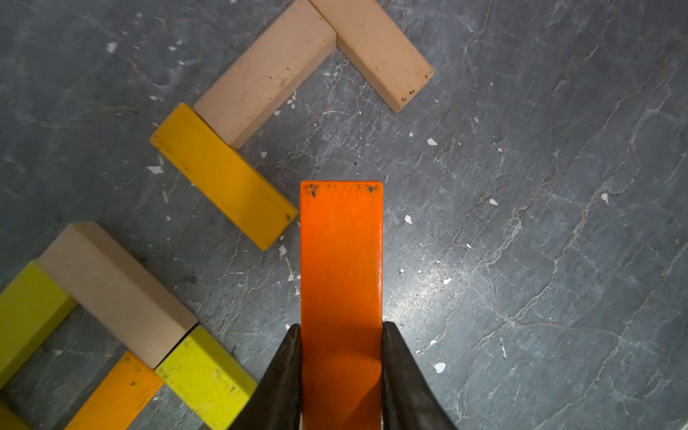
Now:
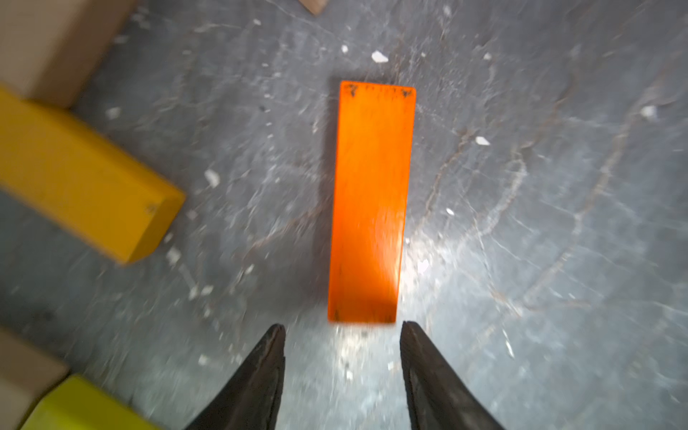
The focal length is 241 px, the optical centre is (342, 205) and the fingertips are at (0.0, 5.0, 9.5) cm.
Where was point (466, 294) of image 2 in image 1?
[475, 305]
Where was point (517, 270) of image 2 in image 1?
[512, 293]
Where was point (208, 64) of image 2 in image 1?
[326, 133]
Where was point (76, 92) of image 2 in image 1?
[246, 141]
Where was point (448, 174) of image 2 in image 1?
[469, 221]
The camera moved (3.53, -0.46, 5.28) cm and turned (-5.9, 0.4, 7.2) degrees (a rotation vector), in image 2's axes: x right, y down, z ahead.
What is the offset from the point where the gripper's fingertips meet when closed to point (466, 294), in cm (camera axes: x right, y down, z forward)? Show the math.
Match in image 1: (475, 305)
Lens distortion: small
Corrected for the turn = (475, 305) rotated by (5.9, -0.4, -7.2) degrees = (478, 260)
Parallax in y = 260 - 294 = -34 px
Pixels from centre = 260 - 205 = 55 px
Depth = (focal length * move down - pixels from centre * move ahead) / parallax = (241 * (-0.46) - 55 * 5.28) / (-34) = (-110.86 - 290.4) / (-34) = -401.26 / (-34) = 11.8 cm
Right of the camera ~ 6.1 cm
Down from the camera ~ 4.1 cm
Offset = (right, down, depth) - fingertips = (6.1, 4.1, 11.8) - (0.0, 5.0, 9.5) = (6.1, -0.9, 2.3) cm
Would the fingertips close on that exact spot? no
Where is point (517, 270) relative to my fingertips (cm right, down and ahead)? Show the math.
Match in image 1: (512, 293)
Lens distortion: small, but non-square pixels can throw off triangulation
Estimated depth ~ 11.2 cm
Right of the camera ~ 8.1 cm
Down from the camera ~ 2.8 cm
Offset = (right, down, depth) - fingertips = (8.1, 2.8, 11.2) - (0.0, 5.0, 9.5) = (8.1, -2.2, 1.7) cm
Would the fingertips close on that exact spot? no
